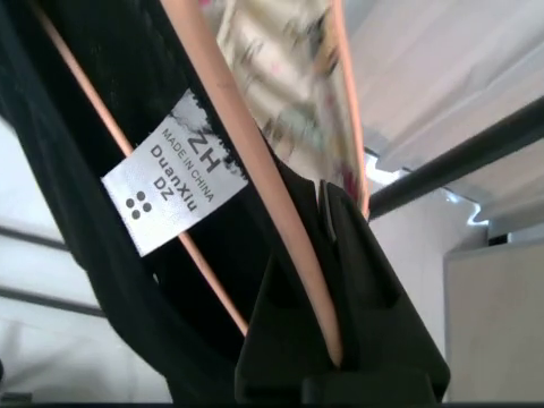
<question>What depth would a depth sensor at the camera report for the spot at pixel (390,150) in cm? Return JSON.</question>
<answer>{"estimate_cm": 141}</answer>
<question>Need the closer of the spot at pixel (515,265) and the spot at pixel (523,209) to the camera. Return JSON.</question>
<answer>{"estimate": "spot at pixel (515,265)"}</answer>
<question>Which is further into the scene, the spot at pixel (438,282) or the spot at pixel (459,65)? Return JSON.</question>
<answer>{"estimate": "spot at pixel (438,282)"}</answer>
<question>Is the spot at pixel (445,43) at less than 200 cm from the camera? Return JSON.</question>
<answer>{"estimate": true}</answer>
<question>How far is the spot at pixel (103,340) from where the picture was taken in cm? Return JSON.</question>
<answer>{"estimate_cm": 98}</answer>
